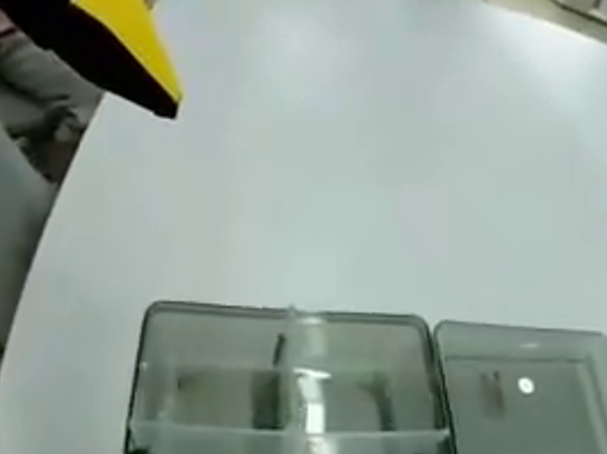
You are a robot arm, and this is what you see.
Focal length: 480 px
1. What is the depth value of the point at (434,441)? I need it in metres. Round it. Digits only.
0.16
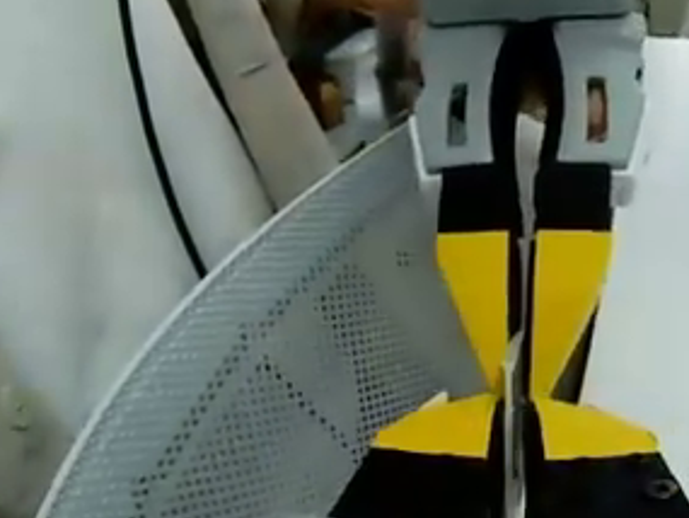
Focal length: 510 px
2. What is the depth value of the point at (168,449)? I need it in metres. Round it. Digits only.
0.16
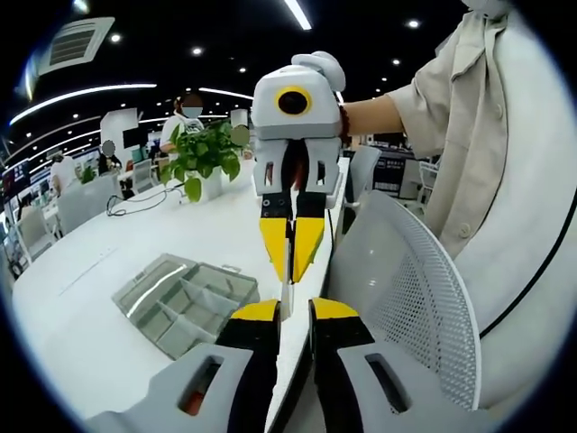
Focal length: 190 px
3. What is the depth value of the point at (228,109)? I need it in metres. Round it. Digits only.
5.13
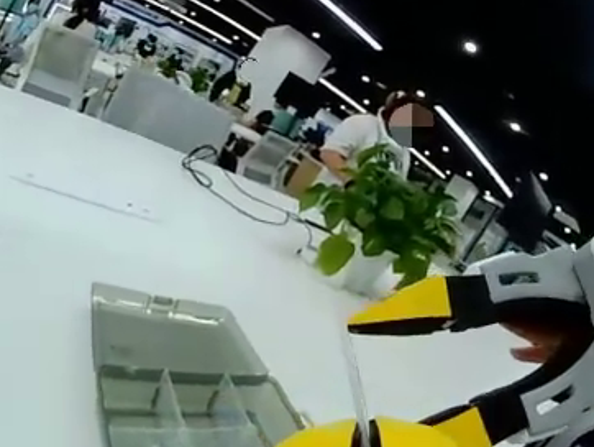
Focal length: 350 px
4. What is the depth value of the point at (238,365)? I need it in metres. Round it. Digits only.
0.31
